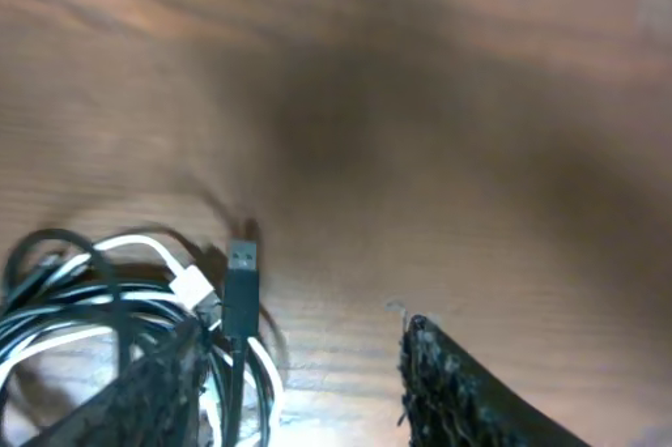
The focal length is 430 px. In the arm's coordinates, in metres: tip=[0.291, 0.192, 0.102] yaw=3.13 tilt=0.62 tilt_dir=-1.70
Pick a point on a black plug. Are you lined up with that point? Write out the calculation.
Black plug: pixel (241, 276)
Going straight down, the gripper lands at: (279, 324)
Error right in the image ≈ -0.017 m
Error up in the image ≈ 0.022 m
Image right, in the arm's axes = (cos(yaw), sin(yaw)) = (cos(3.13), sin(3.13)) = (-1.000, 0.012)
Image up, in the arm's axes = (-sin(yaw), cos(yaw)) = (-0.012, -1.000)
Move = error right × image right + error up × image up = -0.017 × (-1.000, 0.012) + 0.022 × (-0.012, -1.000) = (0.017, -0.022) m
New position = tip + move = (0.291, 0.192) + (0.017, -0.022) = (0.308, 0.170) m
Length of the move = √(0.017² + (-0.022)²) = 0.028 m
Lined up (within 0.02 m)? 0.028 ≥ 0.02, so no
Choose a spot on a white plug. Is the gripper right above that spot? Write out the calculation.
White plug: pixel (192, 292)
Going straight down, the gripper lands at: (279, 324)
Error right in the image ≈ -0.037 m
Error up in the image ≈ 0.015 m
Image right, in the arm's axes = (cos(yaw), sin(yaw)) = (cos(3.13), sin(3.13)) = (-1.000, 0.012)
Image up, in the arm's axes = (-sin(yaw), cos(yaw)) = (-0.012, -1.000)
Move = error right × image right + error up × image up = -0.037 × (-1.000, 0.012) + 0.015 × (-0.012, -1.000) = (0.037, -0.015) m
New position = tip + move = (0.291, 0.192) + (0.037, -0.015) = (0.328, 0.177) m
Length of the move = √(0.037² + (-0.015)²) = 0.040 m
Lined up (within 0.02 m)? 0.040 ≥ 0.02, so no
